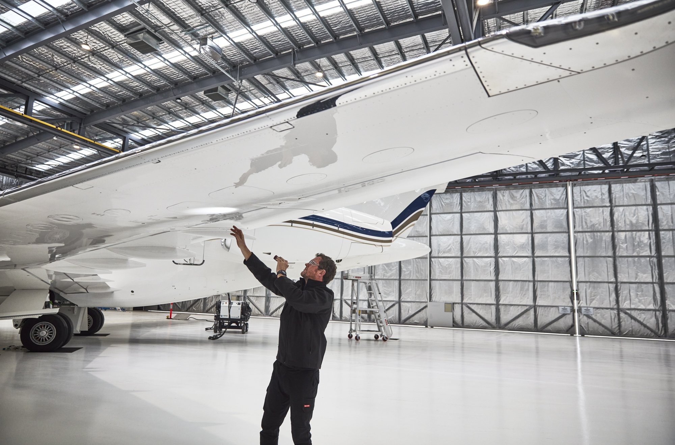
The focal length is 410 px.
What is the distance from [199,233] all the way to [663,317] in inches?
1043

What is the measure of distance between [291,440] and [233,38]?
39.8 feet

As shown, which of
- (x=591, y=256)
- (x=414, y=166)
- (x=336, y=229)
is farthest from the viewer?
(x=591, y=256)

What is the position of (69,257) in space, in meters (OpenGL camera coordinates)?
(-4.74, -0.63, -7.19)

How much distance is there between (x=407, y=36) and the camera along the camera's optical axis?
39.2 feet

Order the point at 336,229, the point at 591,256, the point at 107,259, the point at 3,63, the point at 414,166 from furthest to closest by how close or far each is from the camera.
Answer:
the point at 591,256 > the point at 3,63 > the point at 336,229 > the point at 107,259 > the point at 414,166

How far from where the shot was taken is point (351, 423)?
16.6ft

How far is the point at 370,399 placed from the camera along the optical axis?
626 cm

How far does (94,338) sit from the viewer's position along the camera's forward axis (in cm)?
1353

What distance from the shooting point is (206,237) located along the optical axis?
5848mm

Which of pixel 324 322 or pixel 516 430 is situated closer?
pixel 324 322

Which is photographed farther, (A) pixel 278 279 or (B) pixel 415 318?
(B) pixel 415 318

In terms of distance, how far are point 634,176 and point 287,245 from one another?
79.6 feet

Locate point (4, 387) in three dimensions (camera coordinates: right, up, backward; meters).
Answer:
(-5.21, -2.58, -6.38)

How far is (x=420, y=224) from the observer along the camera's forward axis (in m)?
29.0

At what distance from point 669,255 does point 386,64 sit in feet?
65.4

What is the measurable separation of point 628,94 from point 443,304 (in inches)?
1013

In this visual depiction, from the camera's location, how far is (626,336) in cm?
2294

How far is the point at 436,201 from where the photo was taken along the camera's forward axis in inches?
1129

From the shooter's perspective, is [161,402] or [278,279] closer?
[278,279]

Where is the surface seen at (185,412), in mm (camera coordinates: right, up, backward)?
(-1987, -2487, -5316)

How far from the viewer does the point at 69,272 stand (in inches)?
350

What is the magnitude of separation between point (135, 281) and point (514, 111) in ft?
34.4
